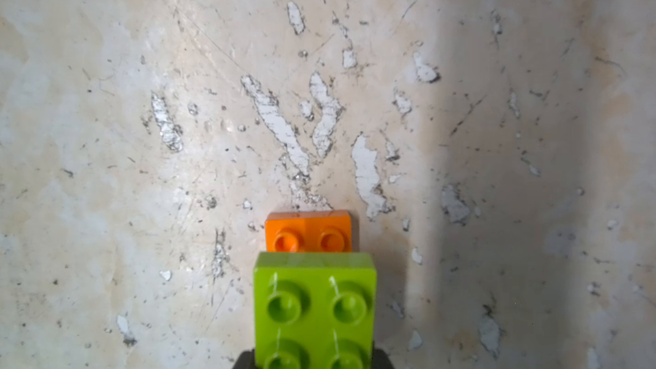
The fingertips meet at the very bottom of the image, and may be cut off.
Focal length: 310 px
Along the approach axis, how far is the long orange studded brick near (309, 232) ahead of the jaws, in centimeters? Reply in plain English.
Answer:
The axial distance from the jaws to the long orange studded brick near (309, 232) is 3.3 cm.
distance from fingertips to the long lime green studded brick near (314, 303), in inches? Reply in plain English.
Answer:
Measured at the fingertips, my distance to the long lime green studded brick near (314, 303) is 1.2 in.
